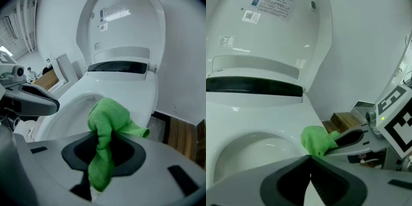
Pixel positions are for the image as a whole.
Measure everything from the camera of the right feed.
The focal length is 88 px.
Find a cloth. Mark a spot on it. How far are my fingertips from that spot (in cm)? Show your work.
Where the fingertips would meet: pixel (313, 152), depth: about 11.0 cm
Cloth: pixel (316, 139), depth: about 16.4 cm
Ahead = object depth - fingertip depth = 16.4 - 11.0 = 5.4 cm
Right of the fingertips: about 0.7 cm
Down from the fingertips: about 0.0 cm
Total distance = sqrt(ahead^2 + right^2 + down^2) = sqrt(5.4^2 + 0.7^2 + 0.0^2) = 5.4 cm
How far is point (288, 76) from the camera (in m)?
0.33
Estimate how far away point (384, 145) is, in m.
0.09
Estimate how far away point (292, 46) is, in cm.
27.4
